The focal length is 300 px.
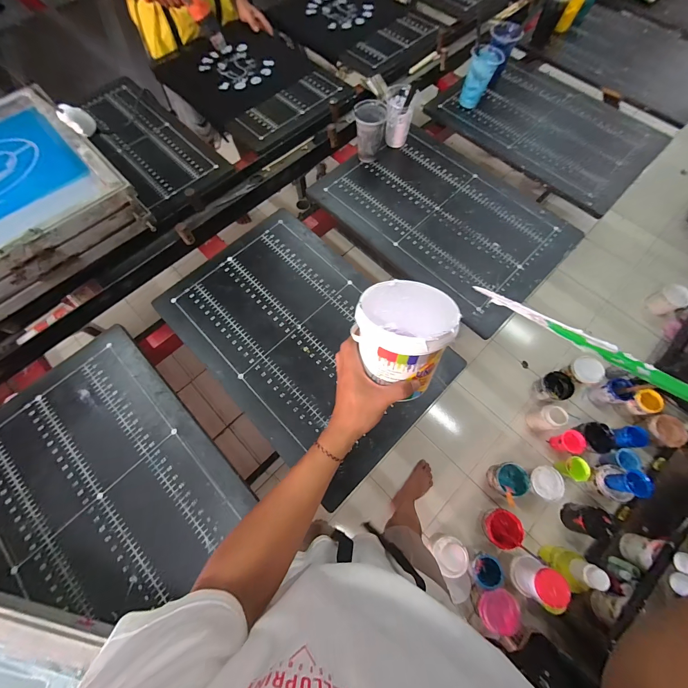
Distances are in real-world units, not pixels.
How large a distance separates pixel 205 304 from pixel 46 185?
0.454 m

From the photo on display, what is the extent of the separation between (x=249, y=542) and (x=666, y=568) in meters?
1.223

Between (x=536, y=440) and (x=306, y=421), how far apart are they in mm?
1157

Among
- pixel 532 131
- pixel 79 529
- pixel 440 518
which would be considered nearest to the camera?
pixel 79 529

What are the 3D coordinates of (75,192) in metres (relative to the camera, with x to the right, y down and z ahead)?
(-0.626, -0.353, 0.705)

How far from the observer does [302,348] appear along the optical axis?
0.644 m

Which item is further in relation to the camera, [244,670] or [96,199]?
[96,199]

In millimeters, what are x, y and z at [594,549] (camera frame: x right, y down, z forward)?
(881, 722, 1067)

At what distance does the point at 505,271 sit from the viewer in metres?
0.703

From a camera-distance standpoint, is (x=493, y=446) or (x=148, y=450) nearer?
(x=148, y=450)

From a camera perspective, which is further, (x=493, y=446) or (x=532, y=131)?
(x=493, y=446)

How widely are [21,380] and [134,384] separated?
0.806 ft

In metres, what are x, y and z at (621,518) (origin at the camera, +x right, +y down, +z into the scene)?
(0.990, 0.625, 1.082)

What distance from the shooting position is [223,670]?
0.204m

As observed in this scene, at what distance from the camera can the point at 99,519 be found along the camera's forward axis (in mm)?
532

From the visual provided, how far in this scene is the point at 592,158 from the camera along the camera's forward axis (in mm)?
843

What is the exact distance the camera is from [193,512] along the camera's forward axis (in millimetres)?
536

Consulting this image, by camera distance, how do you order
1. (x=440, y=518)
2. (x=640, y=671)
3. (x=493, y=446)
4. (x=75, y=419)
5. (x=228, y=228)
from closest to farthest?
(x=640, y=671)
(x=75, y=419)
(x=228, y=228)
(x=440, y=518)
(x=493, y=446)

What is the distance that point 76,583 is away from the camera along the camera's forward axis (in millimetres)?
502

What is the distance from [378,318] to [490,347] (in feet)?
3.774

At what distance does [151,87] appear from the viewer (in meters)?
1.722

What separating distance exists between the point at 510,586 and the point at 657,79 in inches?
69.17

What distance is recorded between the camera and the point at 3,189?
2.182 feet
